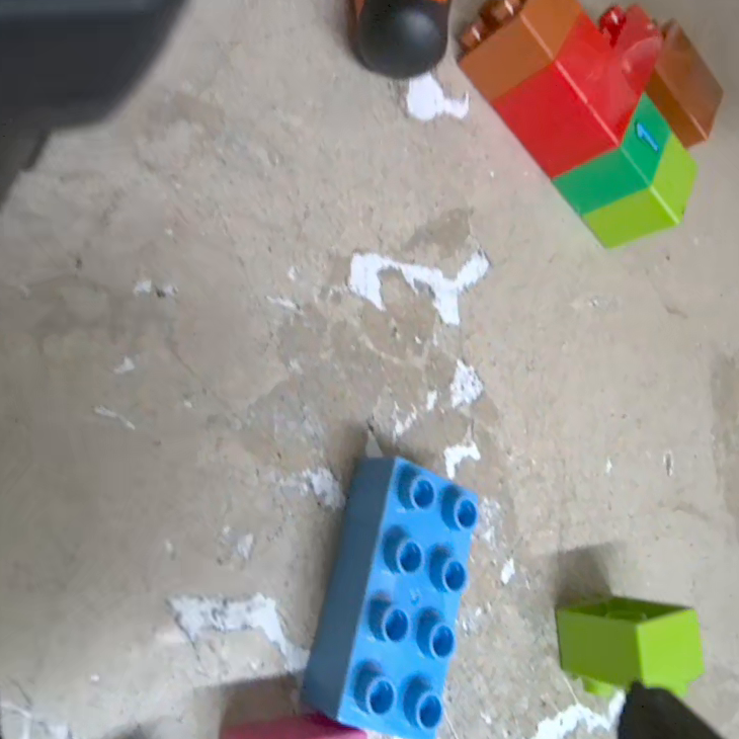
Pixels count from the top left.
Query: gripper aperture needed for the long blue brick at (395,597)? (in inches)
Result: 1.4 in.
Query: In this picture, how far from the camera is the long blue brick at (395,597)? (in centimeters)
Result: 17.9 cm.
